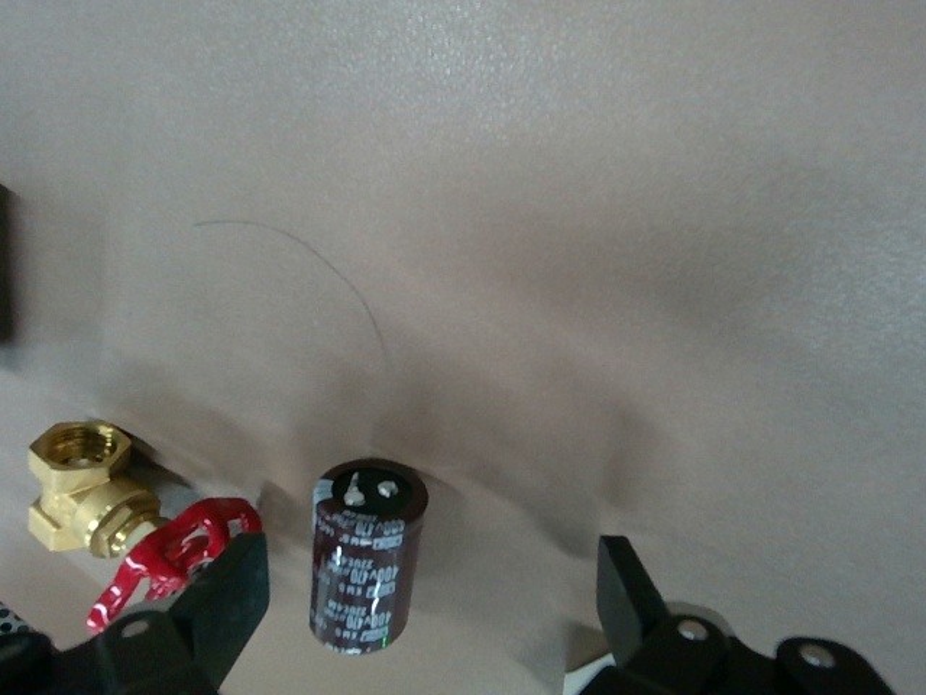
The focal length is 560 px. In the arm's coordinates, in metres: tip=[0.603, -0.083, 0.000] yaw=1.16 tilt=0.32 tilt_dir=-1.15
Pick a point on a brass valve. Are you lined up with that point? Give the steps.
Brass valve: pixel (125, 529)
Where the gripper would land: (438, 551)
Offset right in the image ≈ -0.091 m
Offset up in the image ≈ 0.011 m
Image right, in the arm's axes = (cos(yaw), sin(yaw)) = (cos(1.16), sin(1.16)) = (0.399, 0.917)
Image up, in the arm's axes = (-sin(yaw), cos(yaw)) = (-0.917, 0.399)
Move = offset right * image right + offset up * image up = -0.091 * (0.399, 0.917) + 0.011 * (-0.917, 0.399) = (-0.046, -0.079) m
Goal = tip + move = (0.603, -0.083) + (-0.046, -0.079) = (0.557, -0.162) m
Length of the move = sqrt((-0.046)^2 + (-0.079)^2) = 0.091 m
Lined up (within 0.02 m)? 0.091 >= 0.02, so no
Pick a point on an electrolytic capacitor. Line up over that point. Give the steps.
Electrolytic capacitor: pixel (368, 574)
Where the gripper would land: (438, 551)
Offset right in the image ≈ -0.010 m
Offset up in the image ≈ 0.013 m (as if seen from straight overhead; perspective puts the point's pixel below the landing spot)
Image right, in the arm's axes = (cos(yaw), sin(yaw)) = (cos(1.16), sin(1.16)) = (0.399, 0.917)
Image up, in the arm's axes = (-sin(yaw), cos(yaw)) = (-0.917, 0.399)
Move = offset right * image right + offset up * image up = -0.010 * (0.399, 0.917) + 0.013 * (-0.917, 0.399) = (-0.016, -0.004) m
Goal = tip + move = (0.603, -0.083) + (-0.016, -0.004) = (0.587, -0.087) m
Length of the move = sqrt((-0.016)^2 + (-0.004)^2) = 0.016 m
Lined up already (within 0.02 m)? 0.016 < 0.02, so yes
